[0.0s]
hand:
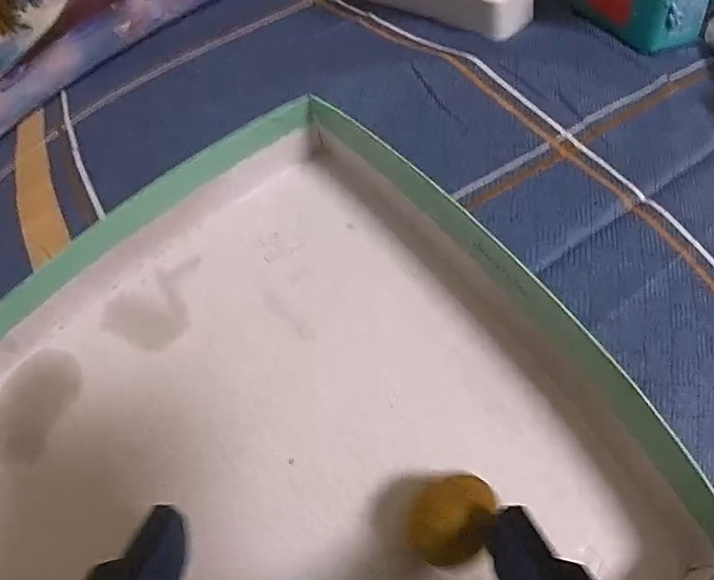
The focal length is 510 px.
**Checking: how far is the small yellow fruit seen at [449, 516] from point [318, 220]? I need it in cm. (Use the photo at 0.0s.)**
13

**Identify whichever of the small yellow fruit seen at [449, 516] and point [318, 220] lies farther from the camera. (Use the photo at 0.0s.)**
point [318, 220]

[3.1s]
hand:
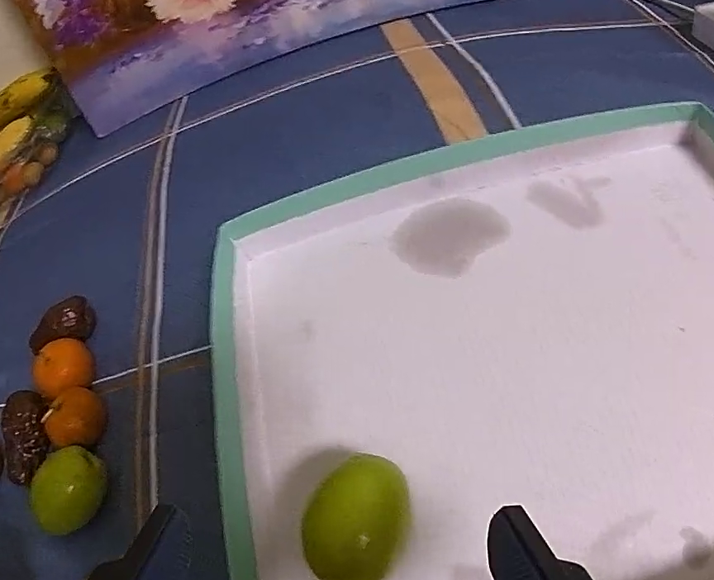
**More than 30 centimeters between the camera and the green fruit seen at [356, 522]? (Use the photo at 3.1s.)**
No

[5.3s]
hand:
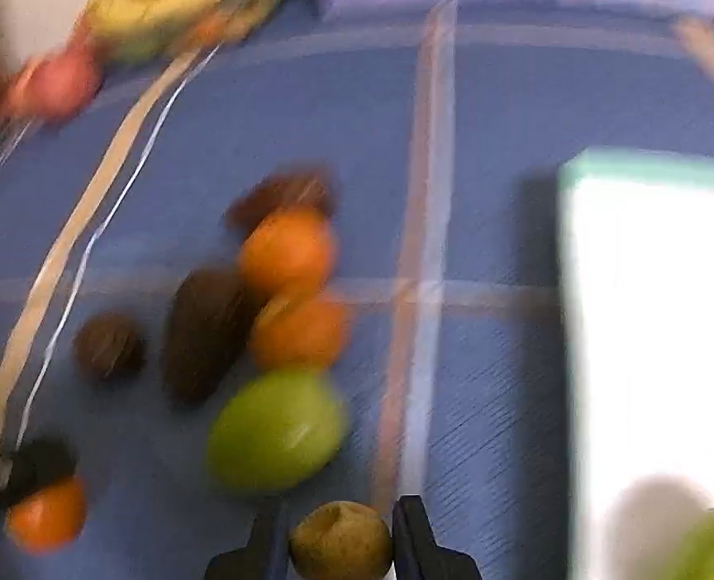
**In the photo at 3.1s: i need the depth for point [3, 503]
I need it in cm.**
24

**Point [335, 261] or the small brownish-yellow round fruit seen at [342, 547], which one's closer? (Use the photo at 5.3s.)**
small brownish-yellow round fruit seen at [342, 547]

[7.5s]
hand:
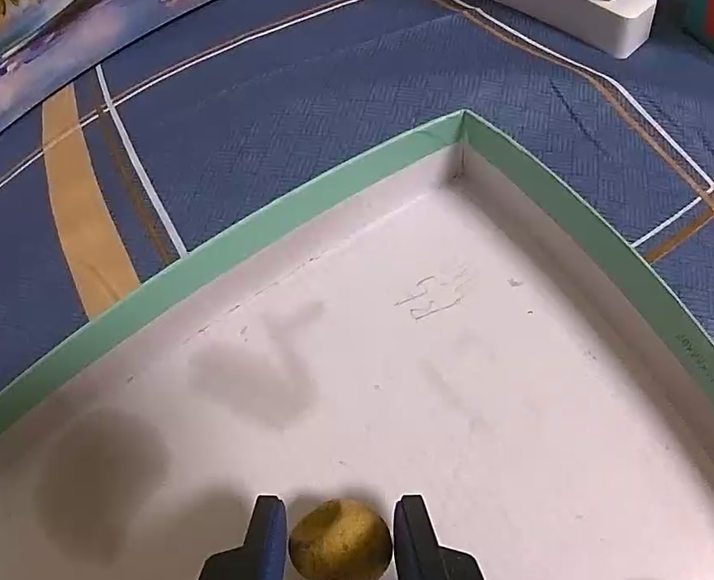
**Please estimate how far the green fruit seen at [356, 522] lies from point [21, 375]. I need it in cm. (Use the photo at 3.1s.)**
27

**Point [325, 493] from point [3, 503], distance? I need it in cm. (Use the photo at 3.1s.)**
23

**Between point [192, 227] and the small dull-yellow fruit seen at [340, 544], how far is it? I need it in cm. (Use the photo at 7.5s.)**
14

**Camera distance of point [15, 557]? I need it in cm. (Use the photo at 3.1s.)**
22

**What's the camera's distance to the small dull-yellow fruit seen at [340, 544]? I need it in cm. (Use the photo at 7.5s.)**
10

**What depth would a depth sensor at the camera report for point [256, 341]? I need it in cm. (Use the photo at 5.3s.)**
19

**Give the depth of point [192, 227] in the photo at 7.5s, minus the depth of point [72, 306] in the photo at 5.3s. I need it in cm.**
-7

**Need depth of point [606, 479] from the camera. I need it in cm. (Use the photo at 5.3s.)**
15

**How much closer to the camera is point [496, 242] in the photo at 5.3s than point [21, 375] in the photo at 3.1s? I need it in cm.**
8

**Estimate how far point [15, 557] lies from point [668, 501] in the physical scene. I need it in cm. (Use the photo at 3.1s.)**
34

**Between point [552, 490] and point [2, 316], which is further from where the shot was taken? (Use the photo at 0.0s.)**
point [2, 316]

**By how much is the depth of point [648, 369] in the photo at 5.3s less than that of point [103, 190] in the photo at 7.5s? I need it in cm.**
4

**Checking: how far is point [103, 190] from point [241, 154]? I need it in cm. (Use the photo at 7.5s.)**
7

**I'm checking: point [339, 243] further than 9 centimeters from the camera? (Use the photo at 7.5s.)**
Yes

